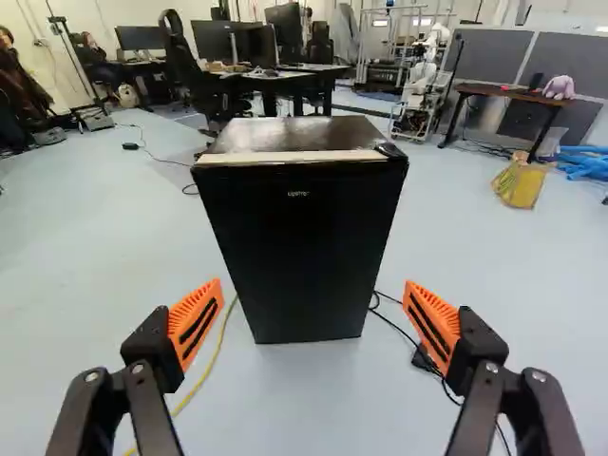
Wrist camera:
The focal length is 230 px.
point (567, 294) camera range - 1180 mm.
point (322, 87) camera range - 2502 mm.
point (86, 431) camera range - 80 mm.
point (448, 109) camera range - 2767 mm.
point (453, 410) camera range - 782 mm.
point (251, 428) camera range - 742 mm.
